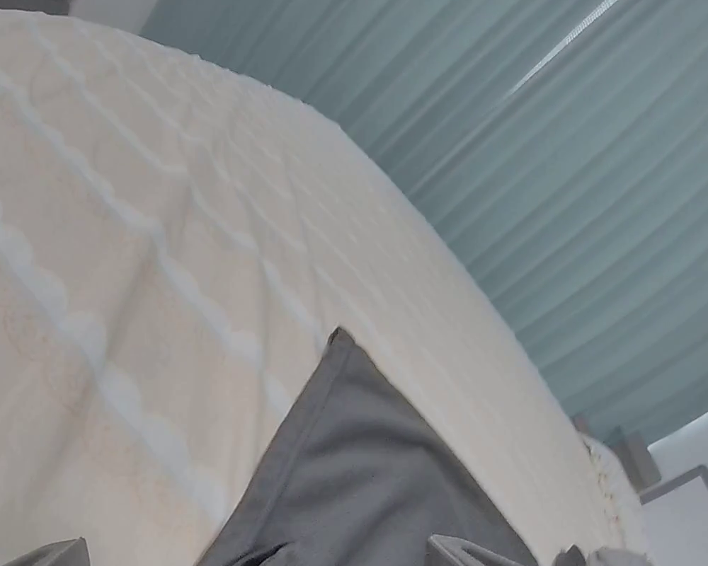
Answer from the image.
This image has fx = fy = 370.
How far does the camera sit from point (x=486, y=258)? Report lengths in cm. 159.8
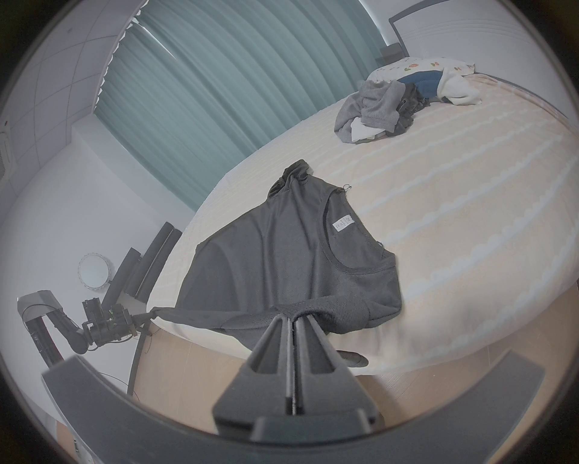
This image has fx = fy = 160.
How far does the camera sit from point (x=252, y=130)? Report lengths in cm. 146.8
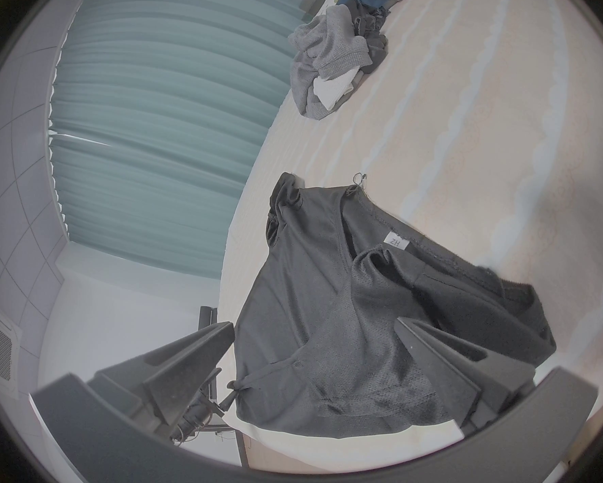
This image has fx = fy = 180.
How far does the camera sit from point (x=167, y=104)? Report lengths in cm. 96.0
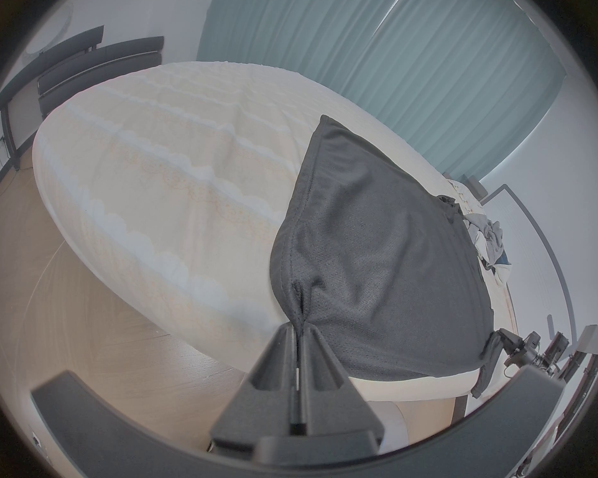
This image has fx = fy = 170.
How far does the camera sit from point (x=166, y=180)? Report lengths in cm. 10.5
